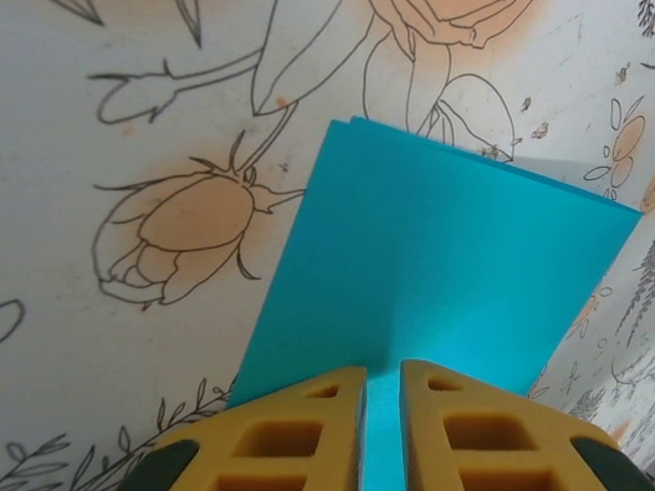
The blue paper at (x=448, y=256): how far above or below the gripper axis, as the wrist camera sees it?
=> 1.0 inches up.
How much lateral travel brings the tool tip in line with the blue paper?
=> 0.5 inches right.
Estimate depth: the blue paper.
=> About 3.6 inches.
